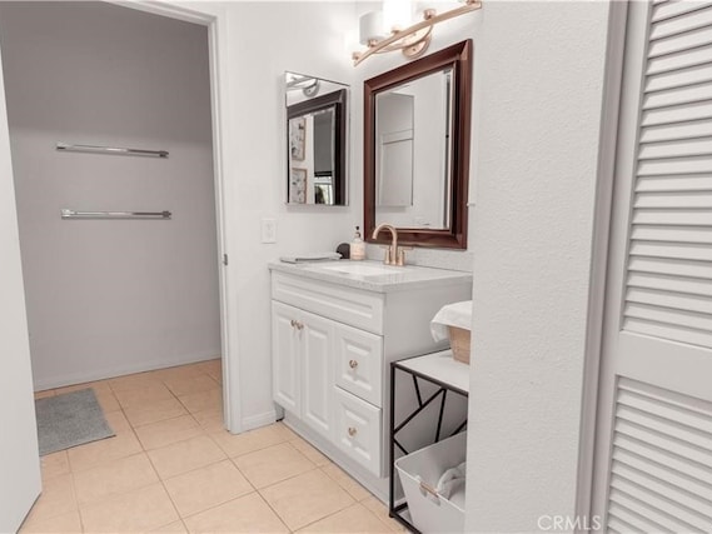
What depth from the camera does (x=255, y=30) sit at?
82.1 inches

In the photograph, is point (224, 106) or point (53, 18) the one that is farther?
point (53, 18)

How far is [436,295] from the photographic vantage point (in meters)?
1.73

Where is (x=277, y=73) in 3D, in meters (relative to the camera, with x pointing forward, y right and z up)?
(2.19, -0.39, 0.96)

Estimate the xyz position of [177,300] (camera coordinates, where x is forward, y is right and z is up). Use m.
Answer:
(3.19, -1.29, -0.24)

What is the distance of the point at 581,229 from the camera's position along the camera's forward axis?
68cm

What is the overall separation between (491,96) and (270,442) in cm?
190

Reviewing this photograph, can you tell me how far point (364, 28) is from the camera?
212cm

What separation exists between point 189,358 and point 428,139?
7.78ft

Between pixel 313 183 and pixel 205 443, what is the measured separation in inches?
55.2

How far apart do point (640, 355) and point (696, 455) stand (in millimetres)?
140

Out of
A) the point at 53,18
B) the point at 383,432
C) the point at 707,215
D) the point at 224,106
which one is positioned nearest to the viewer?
the point at 707,215

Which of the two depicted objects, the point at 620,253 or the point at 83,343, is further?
the point at 83,343

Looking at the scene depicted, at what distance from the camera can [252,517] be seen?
162 cm

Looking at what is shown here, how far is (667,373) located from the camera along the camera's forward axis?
0.61m

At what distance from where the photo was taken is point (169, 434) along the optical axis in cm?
223

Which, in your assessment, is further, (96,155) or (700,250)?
(96,155)

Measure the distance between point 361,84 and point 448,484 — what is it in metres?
1.93

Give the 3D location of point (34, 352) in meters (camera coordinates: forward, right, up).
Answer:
(2.73, -1.99, -0.53)

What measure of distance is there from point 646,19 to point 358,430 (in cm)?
153

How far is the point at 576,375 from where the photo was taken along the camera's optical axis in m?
0.70

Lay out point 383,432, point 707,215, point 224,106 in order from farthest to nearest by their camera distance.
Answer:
point 224,106 → point 383,432 → point 707,215

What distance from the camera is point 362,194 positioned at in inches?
95.3
